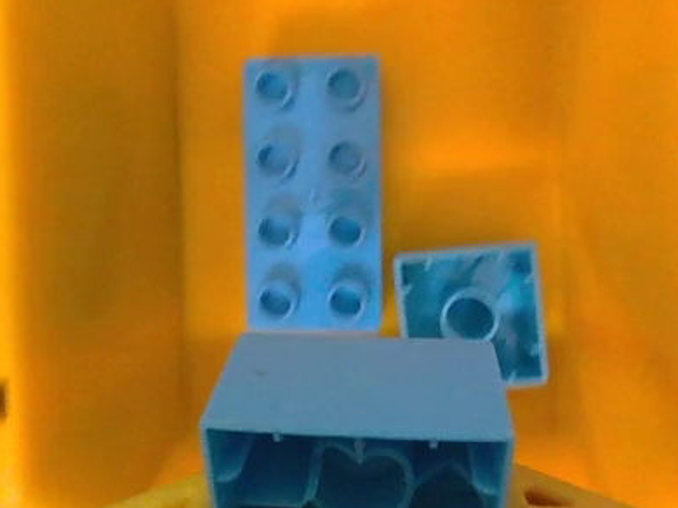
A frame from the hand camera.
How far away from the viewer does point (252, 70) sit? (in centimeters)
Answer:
15.4 cm.
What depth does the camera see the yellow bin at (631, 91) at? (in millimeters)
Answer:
119 mm.
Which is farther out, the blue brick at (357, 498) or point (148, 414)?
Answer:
Point (148, 414).
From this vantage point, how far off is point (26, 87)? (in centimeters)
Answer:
10.8 cm.
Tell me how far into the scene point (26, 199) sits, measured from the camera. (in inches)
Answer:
4.2 in.
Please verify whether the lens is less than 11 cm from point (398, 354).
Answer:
Yes.
